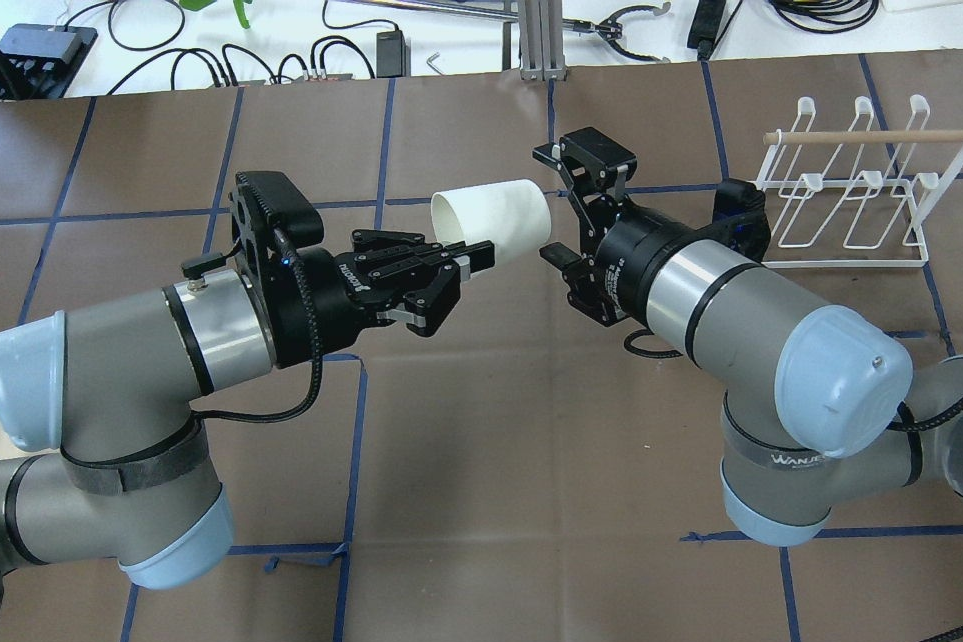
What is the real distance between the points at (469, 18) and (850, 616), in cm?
109.8
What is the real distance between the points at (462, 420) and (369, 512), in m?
0.15
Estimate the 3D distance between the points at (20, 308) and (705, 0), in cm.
117.2
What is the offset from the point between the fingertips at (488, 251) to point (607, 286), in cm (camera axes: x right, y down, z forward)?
8.9, 3.5, -6.6
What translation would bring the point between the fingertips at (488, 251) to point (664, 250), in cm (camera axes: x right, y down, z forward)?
12.5, 1.3, -9.1
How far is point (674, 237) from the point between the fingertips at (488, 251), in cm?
16.2
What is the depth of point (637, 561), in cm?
77.5
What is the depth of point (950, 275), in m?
0.90
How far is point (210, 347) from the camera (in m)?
0.43
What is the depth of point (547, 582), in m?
0.77
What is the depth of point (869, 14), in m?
1.21
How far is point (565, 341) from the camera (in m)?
0.89
